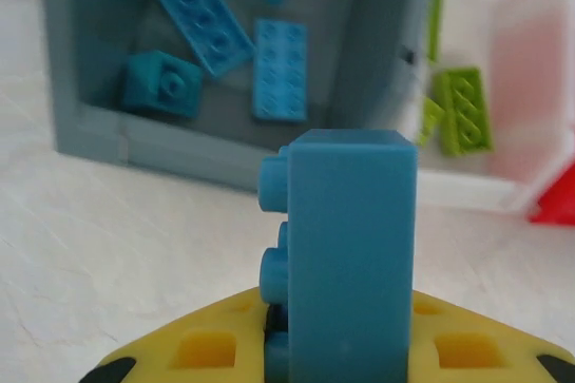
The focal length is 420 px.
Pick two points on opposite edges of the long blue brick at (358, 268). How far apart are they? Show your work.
Actual span ≈ 2.4 cm
Endpoints: (262, 268), (411, 268)
Span in the image = 411 - 262 = 149 px
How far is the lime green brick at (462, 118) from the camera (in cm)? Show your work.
Actual span ≈ 6.2 cm
Endpoints: (455, 68), (468, 153)
Span in the image = √((468 - 455)² + (153 - 68)²) = 86 px
Distance = focal length · actual span / span in the image = 420 · 6.2 / 86 = 30.3 cm
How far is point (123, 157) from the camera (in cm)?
20.9
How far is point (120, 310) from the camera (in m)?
0.25
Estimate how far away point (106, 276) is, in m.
0.25
